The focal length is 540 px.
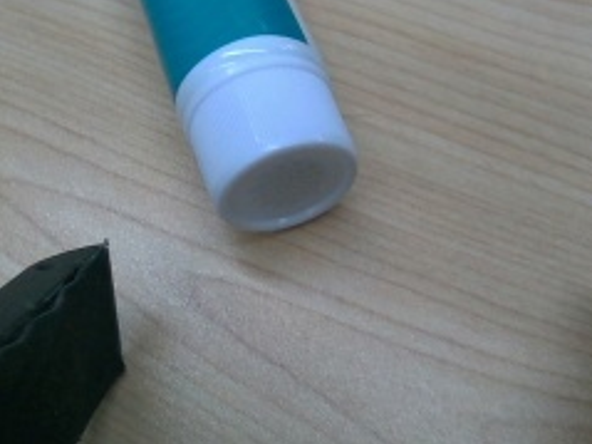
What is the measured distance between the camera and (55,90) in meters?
0.13

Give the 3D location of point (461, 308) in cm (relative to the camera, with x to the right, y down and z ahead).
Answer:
(3.3, 1.7, 10.5)

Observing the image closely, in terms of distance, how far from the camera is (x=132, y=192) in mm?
119

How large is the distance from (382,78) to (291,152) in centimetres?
4.7

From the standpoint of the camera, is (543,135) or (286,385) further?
(543,135)

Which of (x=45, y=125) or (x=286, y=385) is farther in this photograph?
(x=45, y=125)

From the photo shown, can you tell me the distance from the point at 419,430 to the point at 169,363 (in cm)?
4.8

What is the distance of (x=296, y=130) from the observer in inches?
3.57

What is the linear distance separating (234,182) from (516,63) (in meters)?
0.08

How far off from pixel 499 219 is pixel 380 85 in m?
0.04

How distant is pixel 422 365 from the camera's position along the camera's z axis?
10.1 centimetres

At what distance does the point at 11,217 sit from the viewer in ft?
0.39

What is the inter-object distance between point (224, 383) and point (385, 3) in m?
0.10

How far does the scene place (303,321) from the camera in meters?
0.11

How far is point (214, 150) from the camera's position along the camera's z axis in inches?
3.70

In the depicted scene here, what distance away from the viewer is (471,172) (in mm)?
118

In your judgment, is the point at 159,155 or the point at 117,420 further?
the point at 159,155

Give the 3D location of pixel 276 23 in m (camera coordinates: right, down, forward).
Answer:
(-0.004, -0.037, 0.100)

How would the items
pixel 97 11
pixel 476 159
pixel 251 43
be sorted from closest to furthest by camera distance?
pixel 251 43, pixel 476 159, pixel 97 11

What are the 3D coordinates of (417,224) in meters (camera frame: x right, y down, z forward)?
(0.026, 0.001, 0.113)

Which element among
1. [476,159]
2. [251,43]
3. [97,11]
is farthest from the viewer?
[97,11]

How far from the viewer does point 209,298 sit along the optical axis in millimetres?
109

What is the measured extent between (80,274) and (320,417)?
0.163 ft
